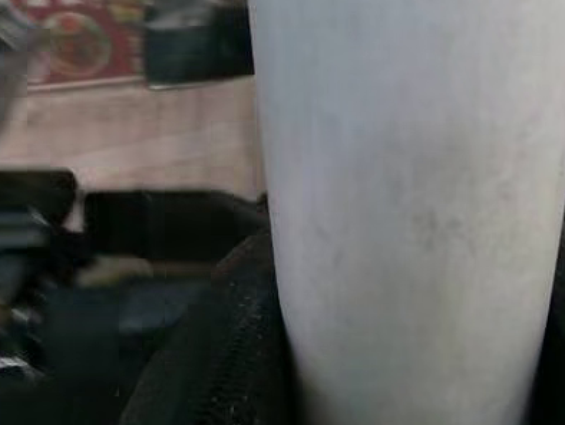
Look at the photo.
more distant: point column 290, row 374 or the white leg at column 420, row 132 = Point column 290, row 374
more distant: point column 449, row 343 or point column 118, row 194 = Point column 118, row 194
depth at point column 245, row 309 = 7cm
